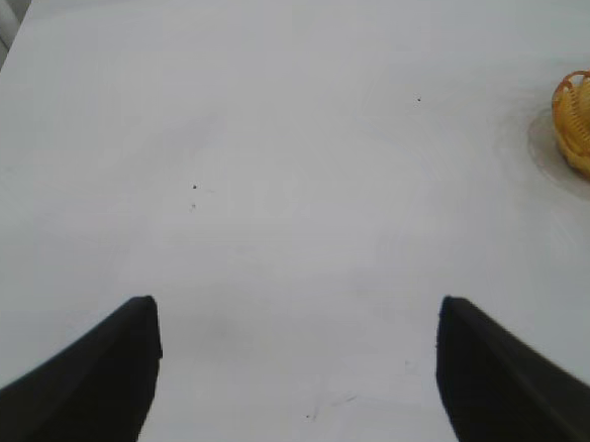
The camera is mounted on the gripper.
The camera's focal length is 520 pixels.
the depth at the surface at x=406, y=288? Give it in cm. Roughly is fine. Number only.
38
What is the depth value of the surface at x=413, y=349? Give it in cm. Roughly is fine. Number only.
35
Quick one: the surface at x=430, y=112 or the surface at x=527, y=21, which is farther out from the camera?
surface at x=527, y=21
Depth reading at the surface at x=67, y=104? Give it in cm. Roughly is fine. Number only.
48
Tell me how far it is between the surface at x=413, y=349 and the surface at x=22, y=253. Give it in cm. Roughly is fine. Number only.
29
